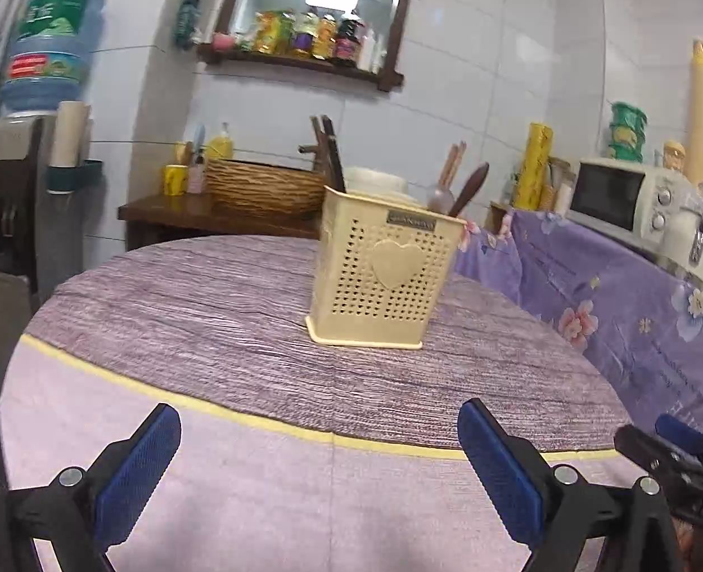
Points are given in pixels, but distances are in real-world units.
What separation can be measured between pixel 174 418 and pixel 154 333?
23.3cm

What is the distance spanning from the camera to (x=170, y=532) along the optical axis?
0.416 feet

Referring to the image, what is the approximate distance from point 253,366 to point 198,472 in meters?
0.127

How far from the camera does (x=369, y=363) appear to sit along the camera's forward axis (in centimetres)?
34.0

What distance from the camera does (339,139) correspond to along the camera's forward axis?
4.059ft

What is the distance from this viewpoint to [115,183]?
2.644 ft

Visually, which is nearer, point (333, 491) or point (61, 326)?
point (333, 491)

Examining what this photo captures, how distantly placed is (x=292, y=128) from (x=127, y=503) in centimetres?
132.3

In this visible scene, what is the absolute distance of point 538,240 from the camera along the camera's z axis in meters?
1.044

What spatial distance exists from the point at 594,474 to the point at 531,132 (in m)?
1.270

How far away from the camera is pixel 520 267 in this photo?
1057mm

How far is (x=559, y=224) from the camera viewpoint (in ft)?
3.111

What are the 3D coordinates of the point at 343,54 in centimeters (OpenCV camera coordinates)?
(-0.9, -80.9, 101.3)

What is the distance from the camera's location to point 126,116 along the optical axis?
744 mm

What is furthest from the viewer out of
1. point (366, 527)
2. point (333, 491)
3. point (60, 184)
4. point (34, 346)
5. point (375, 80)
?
point (375, 80)

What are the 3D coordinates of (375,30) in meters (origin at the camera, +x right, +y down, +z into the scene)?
(0.123, -1.013, 1.091)

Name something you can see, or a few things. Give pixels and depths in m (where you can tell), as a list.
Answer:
- microwave (622,198)
- water dispenser (37,164)
- woven basin (262,190): 0.856 m
- cream perforated utensil holder (383,284): 0.347 m
- round purple-clothed table (229,311): 0.376 m

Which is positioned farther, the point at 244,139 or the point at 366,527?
the point at 244,139
